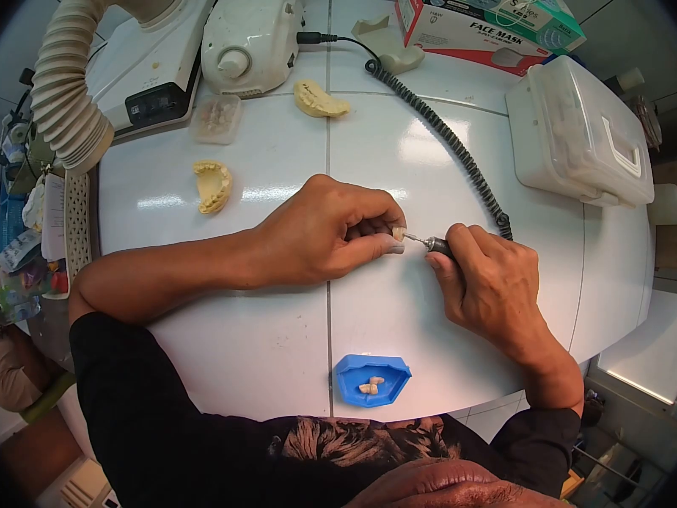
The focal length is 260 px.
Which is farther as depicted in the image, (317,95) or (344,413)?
(344,413)

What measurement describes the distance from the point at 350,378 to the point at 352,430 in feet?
0.21

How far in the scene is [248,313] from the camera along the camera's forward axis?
0.856 ft

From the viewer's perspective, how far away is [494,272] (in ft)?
0.63

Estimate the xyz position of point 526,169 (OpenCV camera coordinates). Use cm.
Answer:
(22.6, -10.1, 24.0)

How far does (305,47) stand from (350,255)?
0.26 metres

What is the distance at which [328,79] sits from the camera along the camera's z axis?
0.25 m

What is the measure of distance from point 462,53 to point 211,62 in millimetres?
306

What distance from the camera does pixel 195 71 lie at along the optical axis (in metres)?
0.21

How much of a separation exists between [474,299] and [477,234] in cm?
6.4

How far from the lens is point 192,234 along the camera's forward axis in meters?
0.26

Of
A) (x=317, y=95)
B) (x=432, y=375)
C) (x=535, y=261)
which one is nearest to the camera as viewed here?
(x=535, y=261)

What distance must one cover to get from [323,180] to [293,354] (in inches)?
7.40

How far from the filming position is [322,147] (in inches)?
9.99

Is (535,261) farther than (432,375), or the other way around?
(432,375)

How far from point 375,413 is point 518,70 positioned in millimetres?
516

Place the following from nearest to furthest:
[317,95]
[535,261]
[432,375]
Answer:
1. [535,261]
2. [317,95]
3. [432,375]

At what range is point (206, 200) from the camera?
0.758 ft

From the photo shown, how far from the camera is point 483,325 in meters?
0.21

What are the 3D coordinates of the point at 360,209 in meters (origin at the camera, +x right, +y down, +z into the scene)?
(0.016, -0.033, 0.190)

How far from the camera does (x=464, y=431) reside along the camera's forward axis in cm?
28.0

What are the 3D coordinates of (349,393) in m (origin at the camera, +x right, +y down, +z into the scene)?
(0.012, 0.163, 0.271)

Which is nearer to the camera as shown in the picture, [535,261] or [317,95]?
[535,261]
